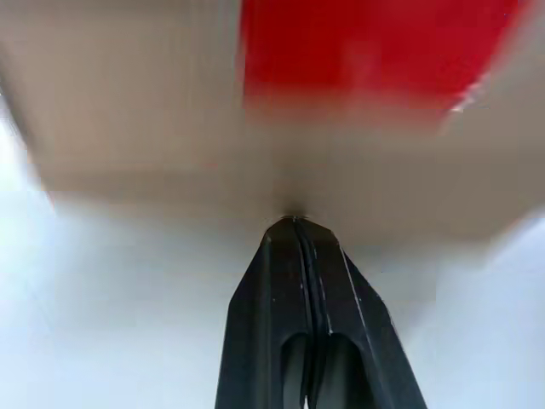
In this image, the depth of the spot at pixel 317,296 is roughly 62 mm.
The depth of the spot at pixel 311,228 is 76 mm.
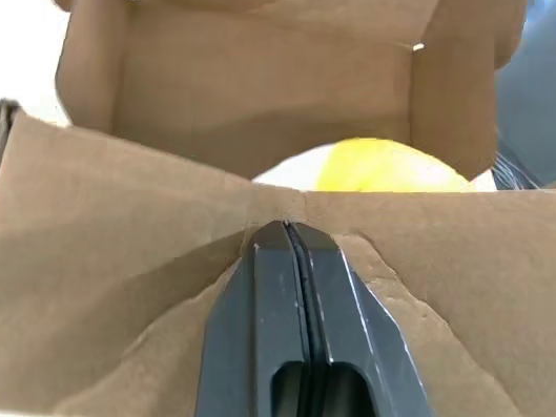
In this image, the depth of the spot at pixel 222,55 is roughly 256 mm.
The depth of the spot at pixel 323,399 is 63 mm.
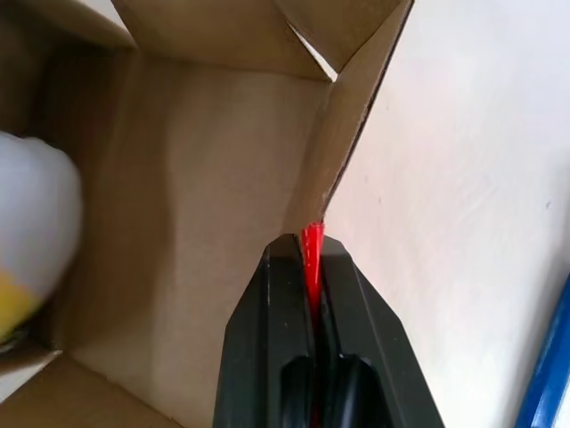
In this image, the depth of the spot at pixel 176,374 is roughly 149 mm.
The depth of the spot at pixel 526,413 is 165 mm.
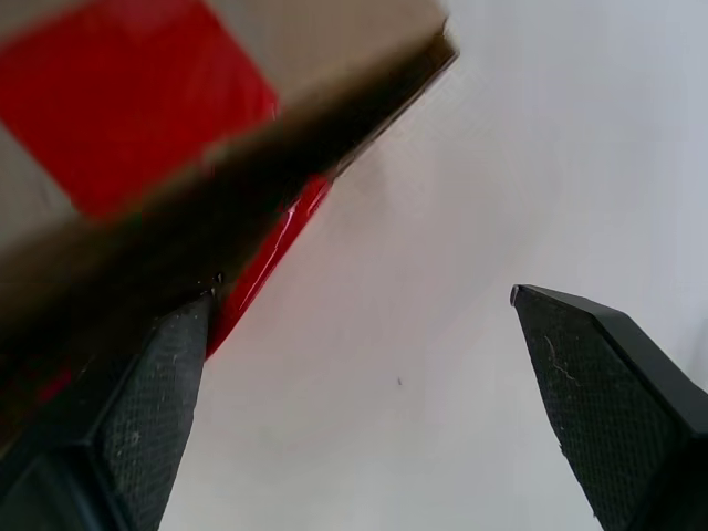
In this image, the depth of the spot at pixel 562,410 is roughly 82 mm.
The depth of the spot at pixel 625,505 is 65 mm.
